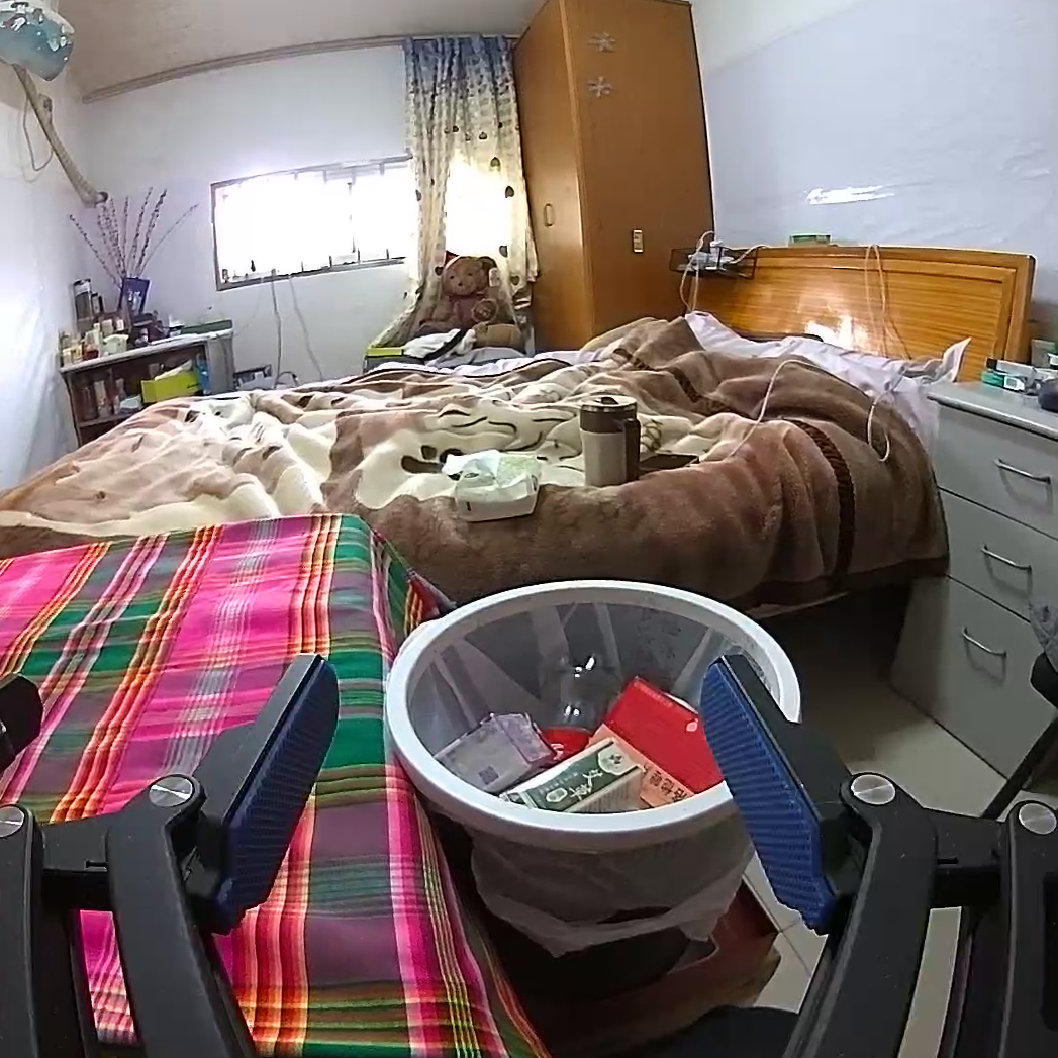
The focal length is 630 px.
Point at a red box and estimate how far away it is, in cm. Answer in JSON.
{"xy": [667, 729], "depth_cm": 33.5}
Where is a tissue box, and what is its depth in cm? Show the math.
Pixel: (491, 488)
Edge pixels: (451, 490), (541, 481)
Apparent size = √((541 − 451)² + (490 − 481)²) = 90 px
Physical size ≈ 11.4 cm
Distance = focal length × physical size / apparent size = 630 × 11.4 / 90 = 79.8 cm
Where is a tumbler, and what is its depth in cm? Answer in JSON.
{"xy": [606, 442], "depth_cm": 86.3}
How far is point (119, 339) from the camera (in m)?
2.22
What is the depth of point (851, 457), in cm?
87.2
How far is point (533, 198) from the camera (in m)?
2.55
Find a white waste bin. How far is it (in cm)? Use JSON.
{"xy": [416, 646], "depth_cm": 38.7}
